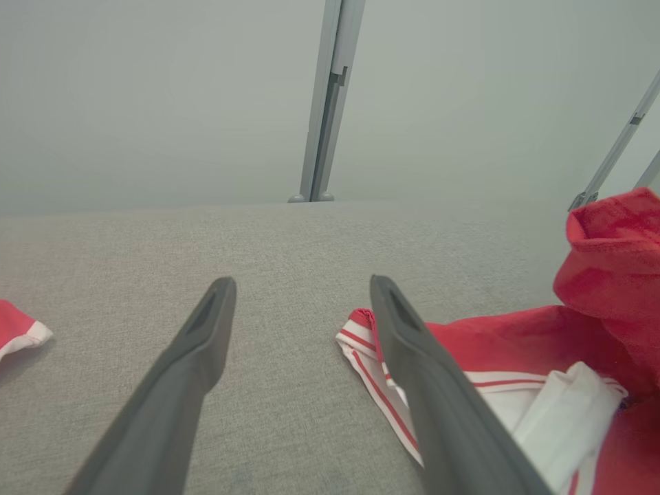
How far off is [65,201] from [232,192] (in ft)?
0.95

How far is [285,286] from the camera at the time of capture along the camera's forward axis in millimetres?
282

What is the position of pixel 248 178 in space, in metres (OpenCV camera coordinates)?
(-0.164, -0.140, 0.676)

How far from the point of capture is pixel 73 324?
0.21 m

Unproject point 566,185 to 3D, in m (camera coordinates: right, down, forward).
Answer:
(0.735, -0.193, 1.079)

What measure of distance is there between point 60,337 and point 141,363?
0.06m

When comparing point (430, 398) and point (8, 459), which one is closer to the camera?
point (430, 398)

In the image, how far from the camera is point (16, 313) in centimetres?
18.9

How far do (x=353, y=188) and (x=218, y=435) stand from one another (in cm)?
68.5

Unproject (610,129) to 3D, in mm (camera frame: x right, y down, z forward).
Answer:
(808, -340, 1000)

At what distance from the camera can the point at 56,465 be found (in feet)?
0.48

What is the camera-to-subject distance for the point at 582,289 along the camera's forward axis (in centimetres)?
19.1

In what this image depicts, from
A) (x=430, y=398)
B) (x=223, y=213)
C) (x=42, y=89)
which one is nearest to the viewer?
(x=430, y=398)

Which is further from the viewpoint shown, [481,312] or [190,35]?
[190,35]

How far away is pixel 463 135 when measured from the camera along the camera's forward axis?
82.9 centimetres

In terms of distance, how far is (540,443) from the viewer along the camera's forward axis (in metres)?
0.17

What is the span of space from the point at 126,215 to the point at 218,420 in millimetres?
270

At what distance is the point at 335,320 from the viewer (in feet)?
0.85

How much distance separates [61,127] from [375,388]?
598 mm

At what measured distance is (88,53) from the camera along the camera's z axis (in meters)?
0.46

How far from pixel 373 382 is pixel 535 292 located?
0.22 metres

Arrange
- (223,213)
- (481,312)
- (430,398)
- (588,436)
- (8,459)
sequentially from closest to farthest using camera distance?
(430,398) < (8,459) < (588,436) < (481,312) < (223,213)

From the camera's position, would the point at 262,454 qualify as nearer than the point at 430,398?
No
